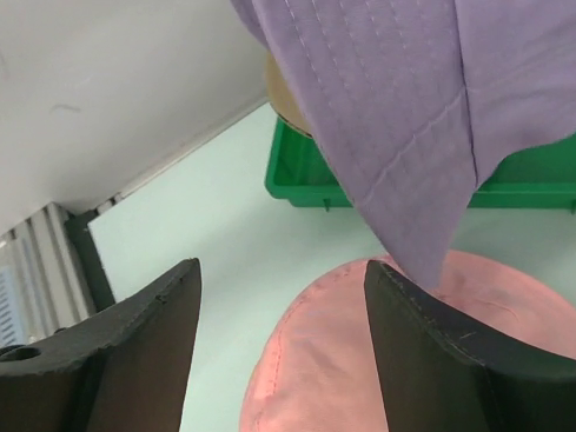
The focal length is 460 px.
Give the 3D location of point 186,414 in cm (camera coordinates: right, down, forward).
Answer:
(-10.8, 20.9, 48.1)

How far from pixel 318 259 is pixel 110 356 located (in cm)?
44.5

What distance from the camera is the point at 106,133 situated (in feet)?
2.080

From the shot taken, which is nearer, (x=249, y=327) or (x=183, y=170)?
(x=249, y=327)

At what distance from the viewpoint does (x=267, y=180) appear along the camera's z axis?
0.505m

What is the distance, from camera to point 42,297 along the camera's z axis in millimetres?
600

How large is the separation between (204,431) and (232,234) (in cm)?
22.0

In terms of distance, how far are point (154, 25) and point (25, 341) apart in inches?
16.96

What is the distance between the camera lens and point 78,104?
583 mm

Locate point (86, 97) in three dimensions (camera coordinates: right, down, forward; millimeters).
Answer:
(-260, -154, 581)

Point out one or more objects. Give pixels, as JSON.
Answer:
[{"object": "hanging lavender cloth", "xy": [434, 50]}]

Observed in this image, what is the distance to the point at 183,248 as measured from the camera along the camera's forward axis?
0.571 meters

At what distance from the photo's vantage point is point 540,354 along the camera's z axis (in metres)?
0.075

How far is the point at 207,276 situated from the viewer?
544mm

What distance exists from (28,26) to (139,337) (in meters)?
0.526

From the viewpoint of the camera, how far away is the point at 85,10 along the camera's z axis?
504 millimetres

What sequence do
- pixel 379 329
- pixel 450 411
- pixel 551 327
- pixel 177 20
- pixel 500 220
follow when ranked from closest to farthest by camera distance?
pixel 450 411 → pixel 379 329 → pixel 551 327 → pixel 500 220 → pixel 177 20
